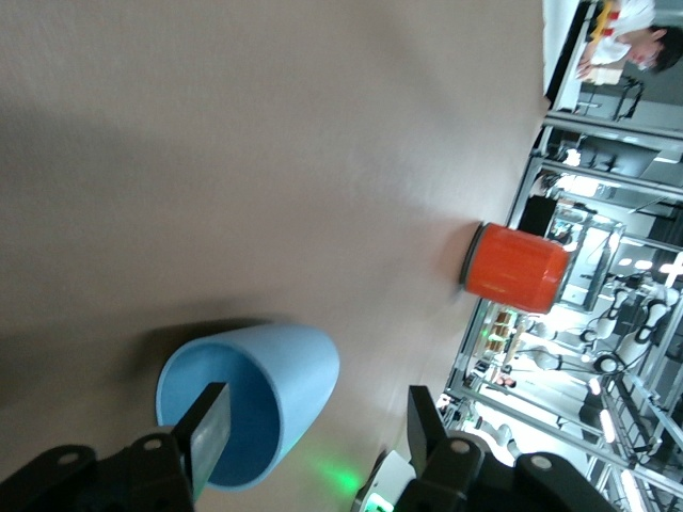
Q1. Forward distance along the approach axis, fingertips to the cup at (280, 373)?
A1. approximately 4.9 centimeters

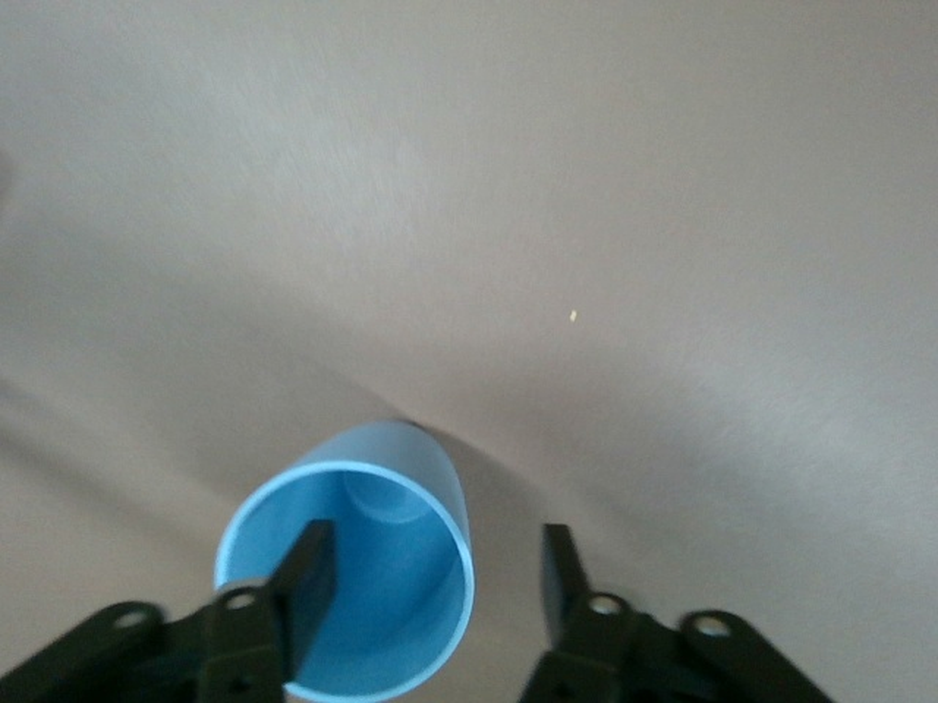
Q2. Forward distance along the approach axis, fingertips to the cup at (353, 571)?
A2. approximately 7.8 centimeters

